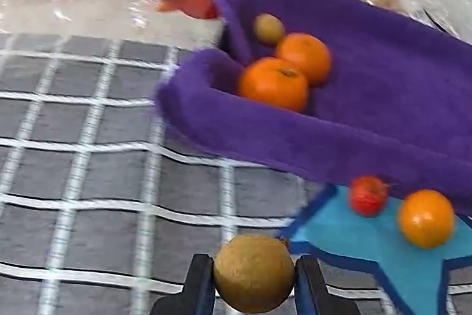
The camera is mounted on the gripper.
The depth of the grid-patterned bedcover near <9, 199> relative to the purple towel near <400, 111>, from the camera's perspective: closer.
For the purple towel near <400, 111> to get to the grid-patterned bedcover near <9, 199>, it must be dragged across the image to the left.
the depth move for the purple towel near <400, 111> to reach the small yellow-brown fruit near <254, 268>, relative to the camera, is closer
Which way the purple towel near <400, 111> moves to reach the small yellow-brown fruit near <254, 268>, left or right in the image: left.
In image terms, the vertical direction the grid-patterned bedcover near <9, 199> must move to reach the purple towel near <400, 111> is up.
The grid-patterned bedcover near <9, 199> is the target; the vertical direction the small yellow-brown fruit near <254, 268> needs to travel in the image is up.
